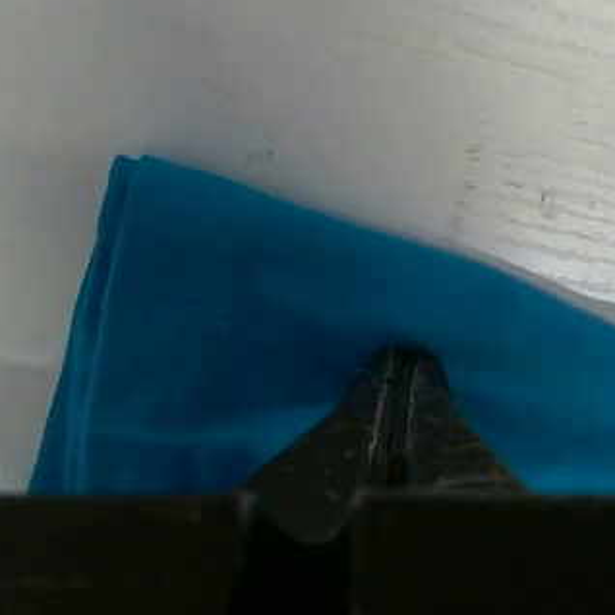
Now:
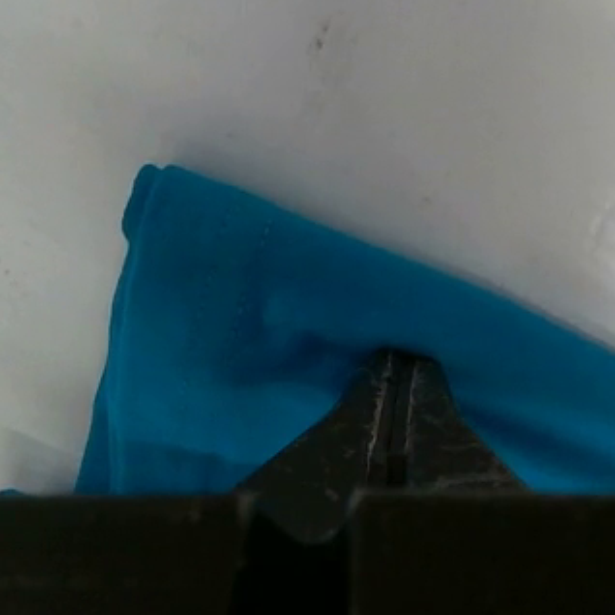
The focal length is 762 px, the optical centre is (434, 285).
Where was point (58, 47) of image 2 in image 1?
out of view
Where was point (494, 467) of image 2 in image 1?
on the gripper
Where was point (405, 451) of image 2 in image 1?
on the gripper
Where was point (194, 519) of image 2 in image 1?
on the gripper
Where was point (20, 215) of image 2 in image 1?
out of view
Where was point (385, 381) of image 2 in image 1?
on the gripper
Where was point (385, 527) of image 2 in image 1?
on the gripper
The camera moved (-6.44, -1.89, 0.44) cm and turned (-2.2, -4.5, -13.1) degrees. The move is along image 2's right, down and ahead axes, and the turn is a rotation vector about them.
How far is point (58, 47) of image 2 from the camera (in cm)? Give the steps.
In image 1: out of view, so can't triangulate
Estimated depth ≈ 13.1 cm
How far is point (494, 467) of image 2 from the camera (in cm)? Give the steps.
In image 1: it moves with the camera, so can't triangulate
Estimated depth ≈ 8.9 cm
